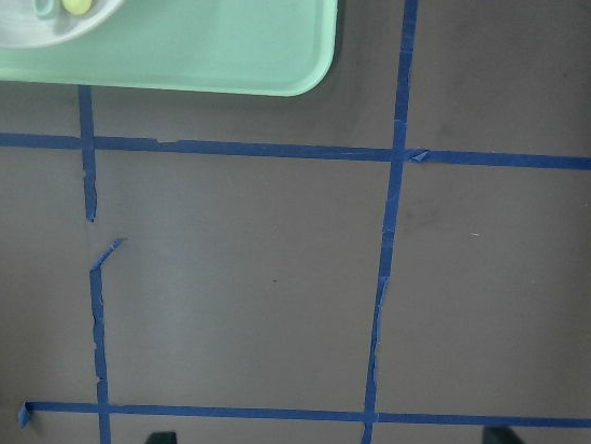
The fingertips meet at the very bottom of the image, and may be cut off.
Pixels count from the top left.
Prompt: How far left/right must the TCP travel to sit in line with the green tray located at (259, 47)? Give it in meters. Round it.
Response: 0.04 meters left

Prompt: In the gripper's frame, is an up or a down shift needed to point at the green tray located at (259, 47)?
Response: up

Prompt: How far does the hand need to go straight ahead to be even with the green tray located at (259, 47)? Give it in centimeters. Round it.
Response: 23 centimeters

